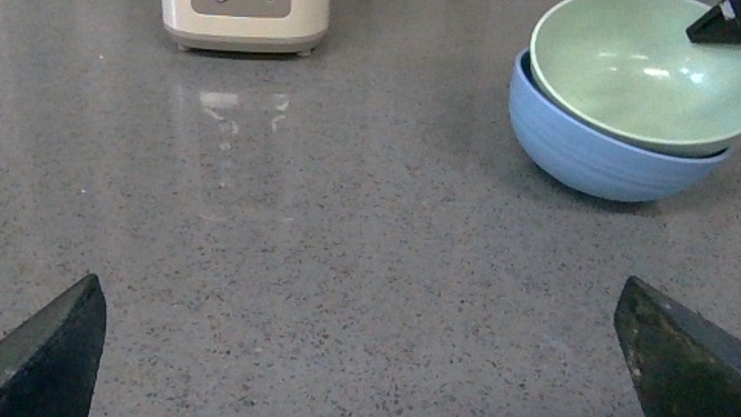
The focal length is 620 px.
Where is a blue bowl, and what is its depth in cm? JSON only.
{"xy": [591, 160], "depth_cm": 33.9}
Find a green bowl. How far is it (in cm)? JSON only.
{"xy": [614, 56], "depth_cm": 41.7}
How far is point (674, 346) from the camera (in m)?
0.09
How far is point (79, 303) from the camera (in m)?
0.09
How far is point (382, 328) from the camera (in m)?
0.29
